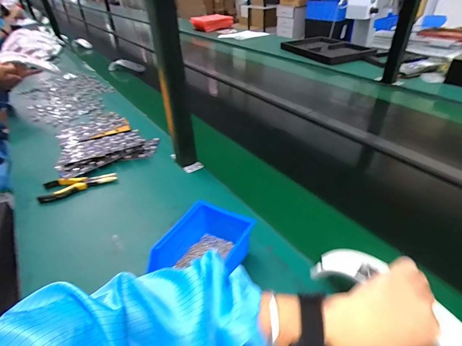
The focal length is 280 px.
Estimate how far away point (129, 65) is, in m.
1.52
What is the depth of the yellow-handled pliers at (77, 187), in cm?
61.9
